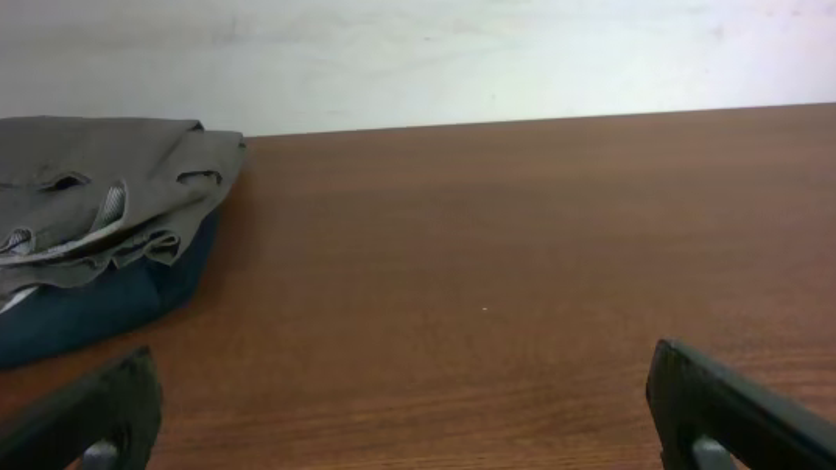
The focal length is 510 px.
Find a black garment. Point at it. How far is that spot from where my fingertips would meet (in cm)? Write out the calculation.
Where the fingertips would meet: at (403, 369), depth ≈ 9.5 cm
Black garment: at (61, 319), depth ≈ 30.0 cm
Forward = object depth - fingertip depth = 30.0 - 9.5 = 20.5 cm
Right of the fingertips ≈ -20.7 cm
Down from the fingertips ≈ 4.4 cm
Total distance = sqrt(forward^2 + right^2 + down^2) = sqrt(20.5^2 + (-20.7)^2 + 4.4^2) = 29.5 cm
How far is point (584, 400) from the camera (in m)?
0.28
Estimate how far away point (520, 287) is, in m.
0.36
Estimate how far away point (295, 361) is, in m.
0.31
